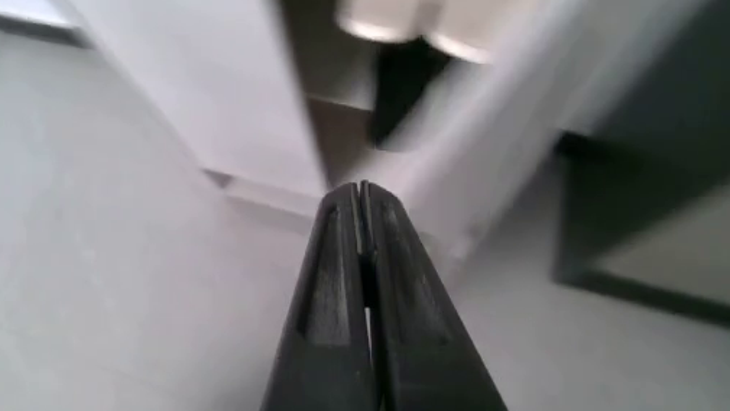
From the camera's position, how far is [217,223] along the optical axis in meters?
1.110

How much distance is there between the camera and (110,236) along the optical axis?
1.112 meters

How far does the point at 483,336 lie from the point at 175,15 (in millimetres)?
843

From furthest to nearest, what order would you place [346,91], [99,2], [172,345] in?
[172,345] > [346,91] > [99,2]

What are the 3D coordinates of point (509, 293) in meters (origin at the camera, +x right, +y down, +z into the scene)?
(0.309, 0.190, 1.043)

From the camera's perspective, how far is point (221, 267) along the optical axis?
42.49 inches

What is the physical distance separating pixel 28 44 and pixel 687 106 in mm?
1560

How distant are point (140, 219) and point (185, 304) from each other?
0.812ft

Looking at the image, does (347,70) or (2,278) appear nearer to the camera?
(347,70)

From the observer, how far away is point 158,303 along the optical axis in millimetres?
1059

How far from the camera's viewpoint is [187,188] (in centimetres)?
114.0

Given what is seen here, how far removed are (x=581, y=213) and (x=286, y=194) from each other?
0.612 m

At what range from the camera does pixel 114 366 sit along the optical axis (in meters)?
1.021

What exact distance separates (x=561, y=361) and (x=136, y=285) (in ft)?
3.139

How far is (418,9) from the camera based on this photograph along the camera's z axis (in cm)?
47.5

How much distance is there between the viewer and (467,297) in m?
1.042

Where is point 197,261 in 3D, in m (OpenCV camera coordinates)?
(-0.396, 0.131, 1.085)

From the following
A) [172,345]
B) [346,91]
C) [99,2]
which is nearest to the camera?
[99,2]

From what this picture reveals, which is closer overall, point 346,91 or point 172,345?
point 346,91

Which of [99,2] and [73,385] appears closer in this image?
[99,2]

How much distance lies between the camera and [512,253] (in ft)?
3.492

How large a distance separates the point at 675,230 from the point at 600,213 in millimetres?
192

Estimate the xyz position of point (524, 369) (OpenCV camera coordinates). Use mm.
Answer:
(328, 342, 998)
